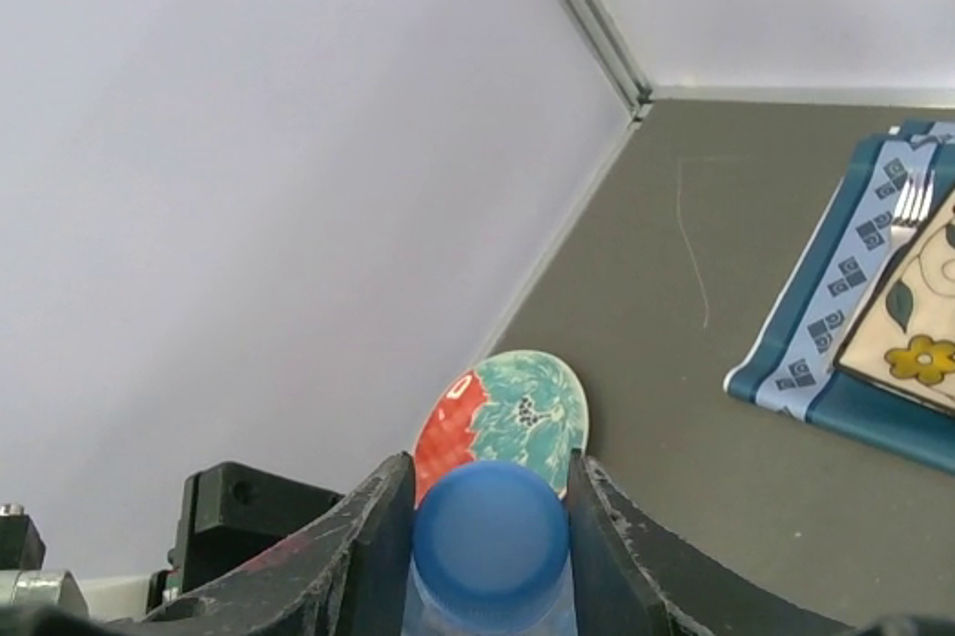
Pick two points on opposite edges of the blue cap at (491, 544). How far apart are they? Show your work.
Physical span ≈ 3.4 cm
Endpoints: (491, 461), (491, 633)
Span in the image = 633 - 461 = 172 px
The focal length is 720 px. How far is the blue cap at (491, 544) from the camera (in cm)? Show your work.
Distance = focal length × physical span / span in the image = 720 × 3.4 / 172 = 14.2 cm
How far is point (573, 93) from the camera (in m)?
0.89
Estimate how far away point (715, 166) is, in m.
0.78
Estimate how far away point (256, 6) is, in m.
0.64
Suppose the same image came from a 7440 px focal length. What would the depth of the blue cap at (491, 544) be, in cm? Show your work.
Distance = focal length × physical span / span in the image = 7440 × 3.4 / 172 = 147.1 cm
